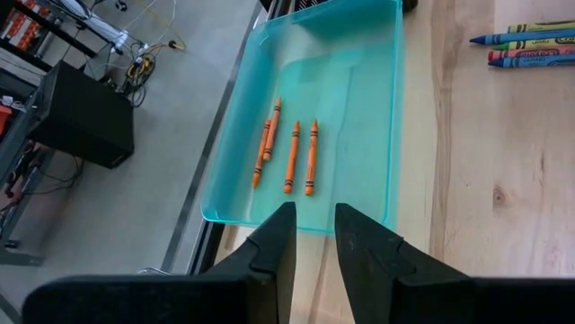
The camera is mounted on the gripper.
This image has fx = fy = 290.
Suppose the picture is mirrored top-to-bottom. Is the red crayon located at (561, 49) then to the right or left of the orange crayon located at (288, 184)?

right

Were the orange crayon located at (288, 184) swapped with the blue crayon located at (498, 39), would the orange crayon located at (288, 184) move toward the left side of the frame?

no

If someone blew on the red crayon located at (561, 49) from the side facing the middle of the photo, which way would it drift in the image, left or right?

right

